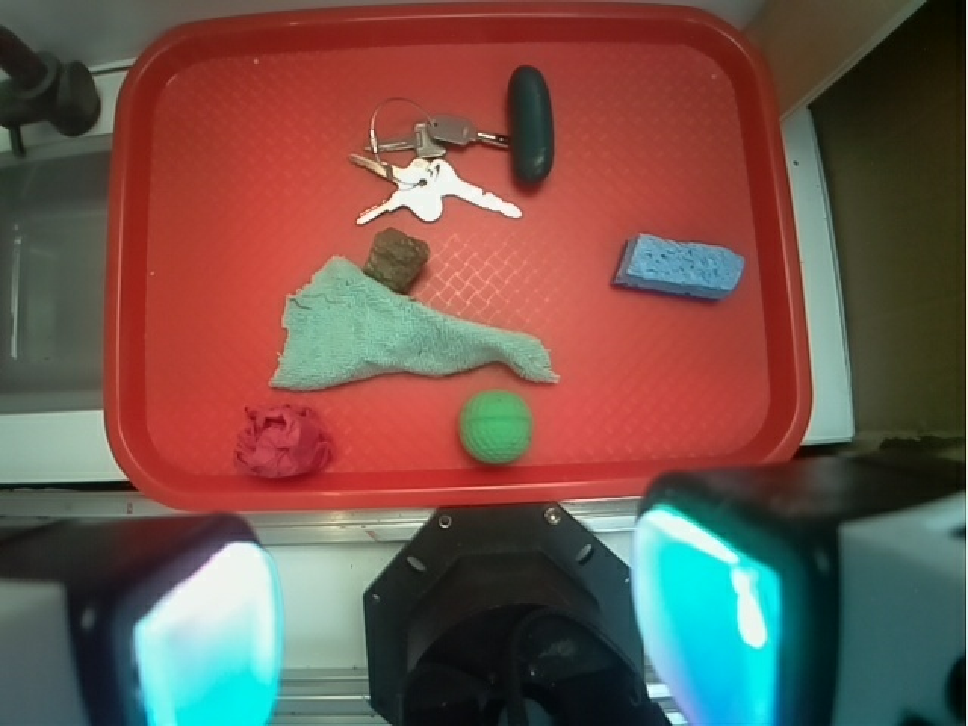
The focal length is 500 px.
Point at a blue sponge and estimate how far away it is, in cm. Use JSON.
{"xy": [679, 266], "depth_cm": 31.9}
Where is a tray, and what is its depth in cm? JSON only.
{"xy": [210, 182], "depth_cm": 33.4}
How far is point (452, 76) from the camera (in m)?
0.341
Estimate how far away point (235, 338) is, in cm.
32.5
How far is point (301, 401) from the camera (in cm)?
32.2
